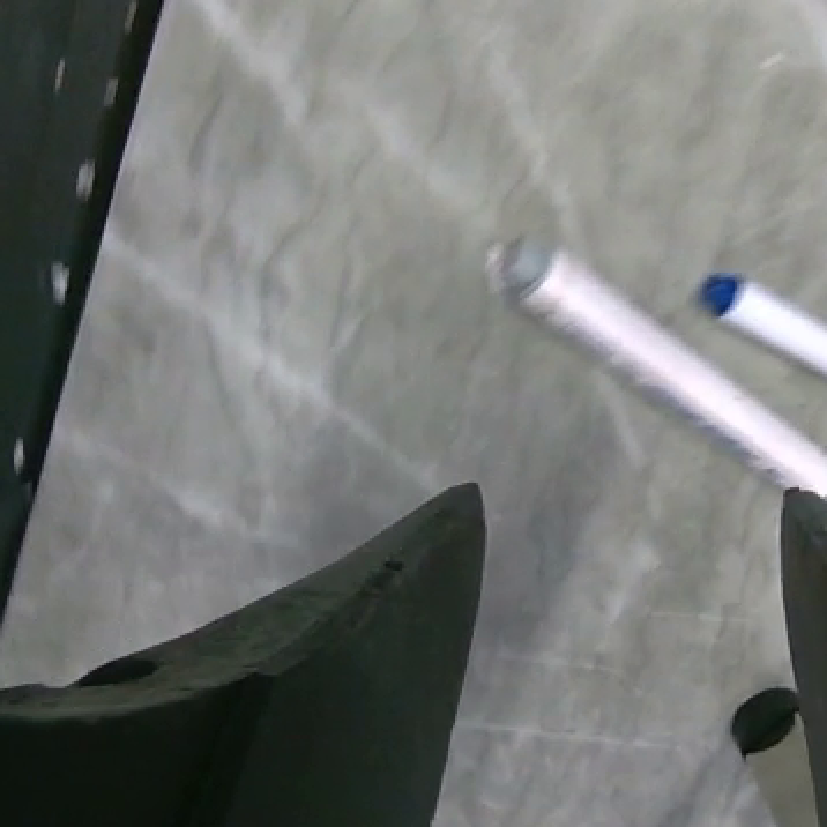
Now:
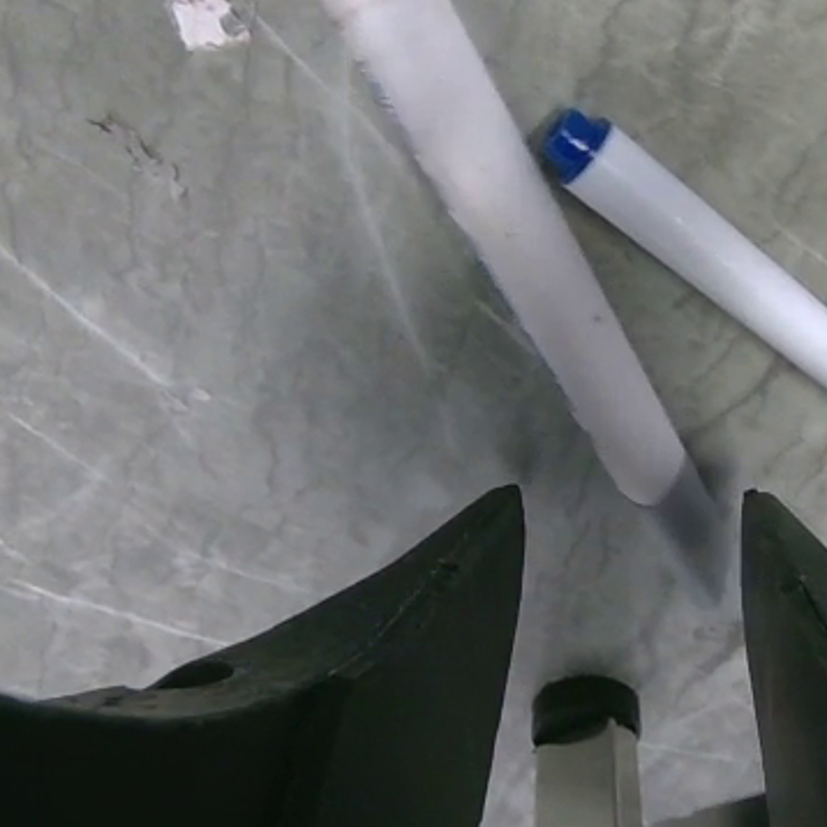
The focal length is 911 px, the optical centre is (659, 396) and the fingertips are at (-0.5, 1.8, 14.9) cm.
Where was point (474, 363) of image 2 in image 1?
[668, 452]
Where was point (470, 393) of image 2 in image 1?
[668, 474]
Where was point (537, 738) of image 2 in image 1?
[743, 748]
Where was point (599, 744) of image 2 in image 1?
[792, 745]
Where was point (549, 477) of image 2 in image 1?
[725, 523]
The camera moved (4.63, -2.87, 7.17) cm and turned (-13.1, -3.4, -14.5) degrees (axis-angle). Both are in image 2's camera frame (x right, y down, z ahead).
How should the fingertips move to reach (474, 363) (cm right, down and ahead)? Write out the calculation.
In image 1: (668, 452)
Lens distortion: small
With the camera's turn undone = (668, 452) rotated by (13.1, 3.4, 14.5) degrees = (734, 252)
Disparity in x = 734 - 474 = 260 px
Pixels from centre = 734 - 659 = 75 px
Depth = (focal length * move right - pixels from centre * move ahead) / disparity = (911 * 4.63 - 75 * 7.17) / 260 = (4217.93 - 537.75) / 260 = 3680.18 / 260 = 14.2 cm
Right of the camera = (x - centre x) * depth / focal length = (474 - 659) * 14.2 / 911 = -2.9 cm
Down from the camera = (y - centre y) * depth / focal length = (363 - 396) * 14.2 / 911 = -0.5 cm
From the fingertips = (right, down, depth) - fingertips = (-2.9, -0.5, 14.2) - (-0.5, 1.8, 14.9) = (-2.4, -2.3, -0.7) cm
Between the fingers? no
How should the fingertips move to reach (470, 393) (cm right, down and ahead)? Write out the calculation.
In image 1: (668, 474)
Lens distortion: small
With the camera's turn undone = (668, 474) rotated by (13.1, 3.4, 14.5) degrees = (729, 273)
Disparity in x = 729 - 470 = 259 px
Pixels from centre = 729 - 659 = 70 px
Depth = (focal length * move right - pixels from centre * move ahead) / disparity = (911 * 4.63 - 70 * 7.17) / 259 = (4217.93 - 501.9) / 259 = 3716.03 / 259 = 14.3 cm
Right of the camera = (x - centre x) * depth / focal length = (470 - 659) * 14.3 / 911 = -3.0 cm
Down from the camera = (y - centre y) * depth / focal length = (393 - 396) * 14.3 / 911 = 0.0 cm
From the fingertips = (right, down, depth) - fingertips = (-3.0, 0.0, 14.3) - (-0.5, 1.8, 14.9) = (-2.5, -1.8, -0.6) cm
Between the fingers? maybe
